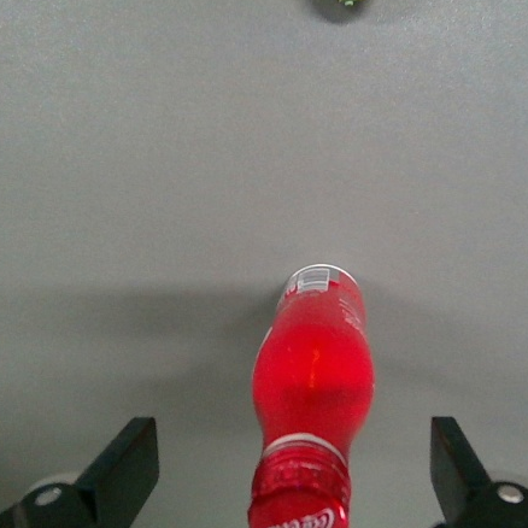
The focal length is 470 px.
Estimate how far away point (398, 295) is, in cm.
30.0
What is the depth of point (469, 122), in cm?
27.4
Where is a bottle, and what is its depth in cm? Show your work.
Position in the image: (314, 371)
Endpoints: (256, 408), (366, 412)
Size in pixels = sqrt((366 - 256)^2 + (412 - 408)^2) = 110 px
Physical size ≈ 3.9 cm
Depth = focal length * physical size / size in pixels = 470 * 3.9 / 110 = 16.7 cm
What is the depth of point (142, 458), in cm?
12.9
